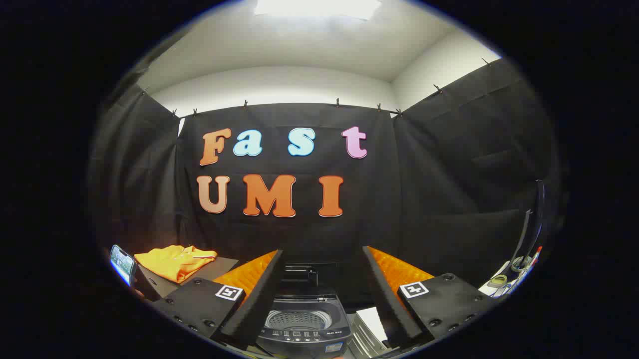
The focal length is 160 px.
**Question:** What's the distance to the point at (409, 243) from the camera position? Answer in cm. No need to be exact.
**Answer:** 101 cm

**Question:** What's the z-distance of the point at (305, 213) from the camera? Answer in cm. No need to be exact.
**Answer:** 108 cm

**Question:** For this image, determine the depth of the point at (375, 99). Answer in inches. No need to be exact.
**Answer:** 72 in

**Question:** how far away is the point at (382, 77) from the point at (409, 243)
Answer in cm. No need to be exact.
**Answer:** 260 cm

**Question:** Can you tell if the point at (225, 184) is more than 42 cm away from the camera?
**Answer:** Yes

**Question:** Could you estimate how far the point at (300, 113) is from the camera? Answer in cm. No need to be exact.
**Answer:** 118 cm

